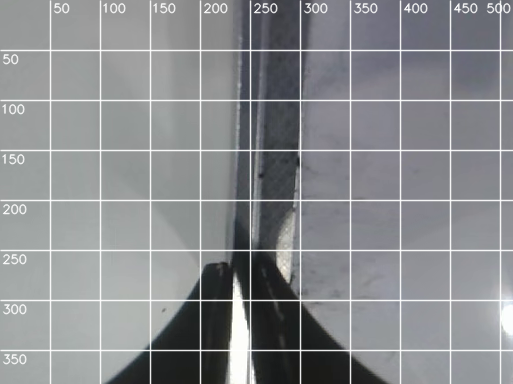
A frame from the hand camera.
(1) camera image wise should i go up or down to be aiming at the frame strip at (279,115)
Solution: Shift up.
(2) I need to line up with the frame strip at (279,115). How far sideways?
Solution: 0.3 in to the right to line up with the frame strip at (279,115).
